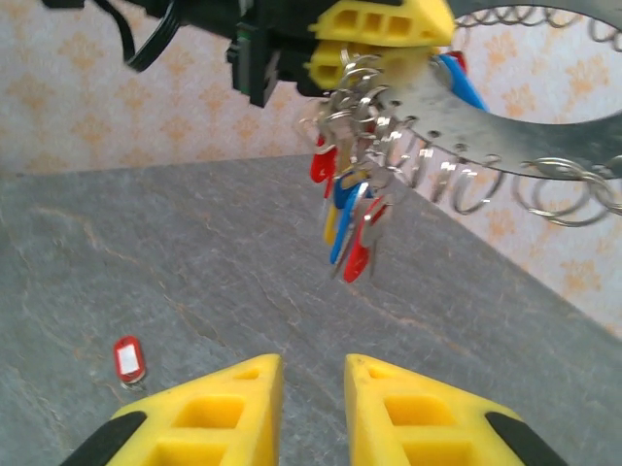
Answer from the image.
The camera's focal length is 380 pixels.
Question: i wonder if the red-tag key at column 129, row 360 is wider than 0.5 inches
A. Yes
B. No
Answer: A

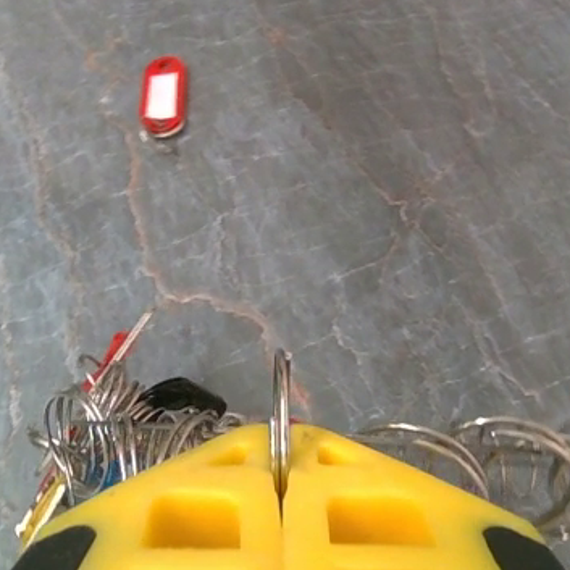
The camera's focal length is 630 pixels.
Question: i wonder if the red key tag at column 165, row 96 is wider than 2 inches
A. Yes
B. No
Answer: B

